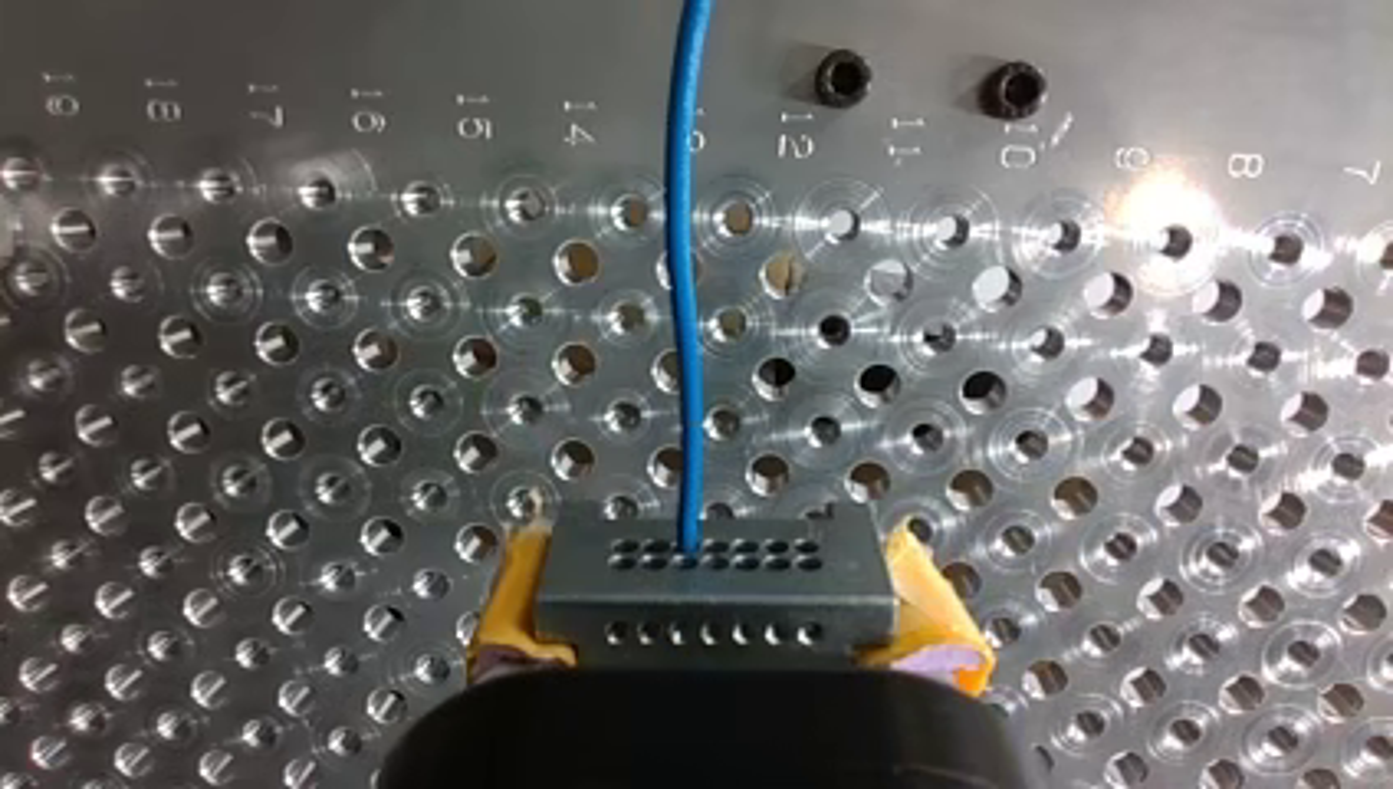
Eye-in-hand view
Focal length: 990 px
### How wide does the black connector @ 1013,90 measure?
About 0.011 meters

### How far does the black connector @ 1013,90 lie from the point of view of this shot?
About 0.176 meters

